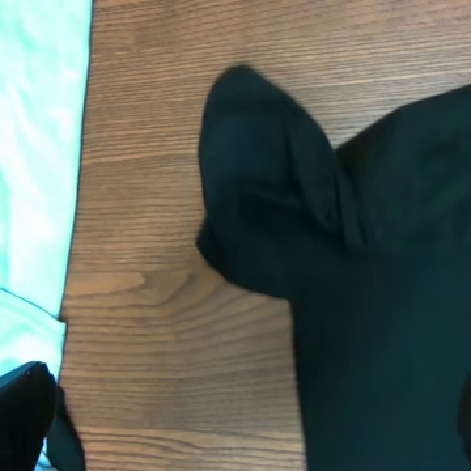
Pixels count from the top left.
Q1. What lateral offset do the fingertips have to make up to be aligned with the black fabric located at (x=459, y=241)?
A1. That's 14.1 centimetres right.

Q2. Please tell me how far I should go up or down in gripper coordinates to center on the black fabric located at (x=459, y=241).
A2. You'd move 6.1 centimetres down.

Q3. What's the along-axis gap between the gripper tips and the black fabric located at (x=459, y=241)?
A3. About 19.4 centimetres, forward only.

